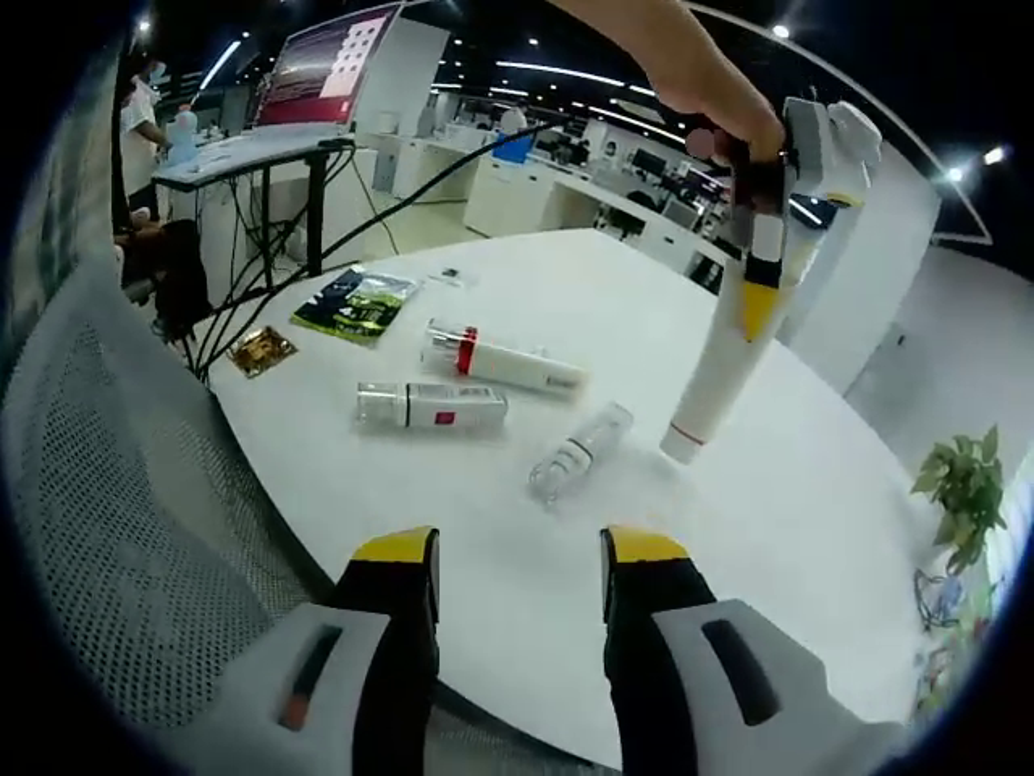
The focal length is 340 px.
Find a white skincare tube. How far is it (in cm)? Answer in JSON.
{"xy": [458, 348], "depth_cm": 31.7}
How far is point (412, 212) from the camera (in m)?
2.976
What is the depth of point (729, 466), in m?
0.338
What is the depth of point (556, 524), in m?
0.234
